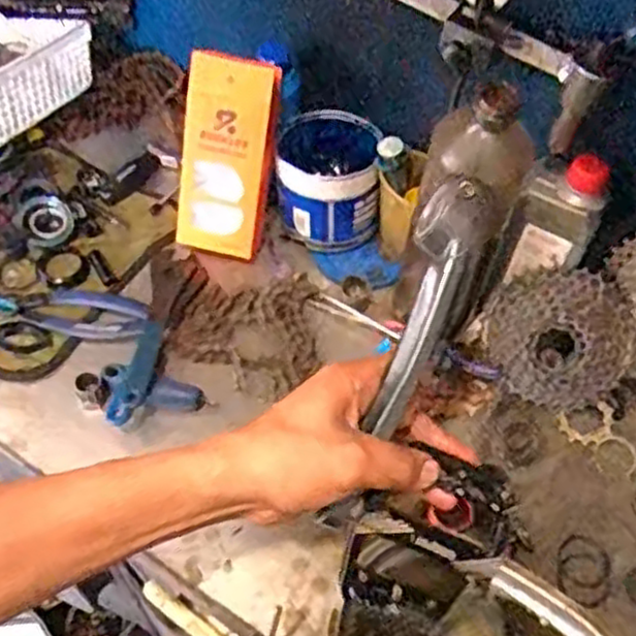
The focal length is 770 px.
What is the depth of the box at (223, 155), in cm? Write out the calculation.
Edges: (236, 55), (212, 253)
Real span ~ 18.3 cm
Span in pixels = sqrt((236 - 212)**2 + (253 - 55)**2) = 199 px
Depth = focal length * real span / span in pixels = 770 * 18.3 / 199 = 70.8 cm
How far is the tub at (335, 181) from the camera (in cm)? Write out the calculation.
Edges: (328, 109), (328, 252)
Real span ~ 13.8 cm
Span in pixels = 252 - 109 = 143 px
Depth = focal length * real span / span in pixels = 770 * 13.8 / 143 = 74.3 cm
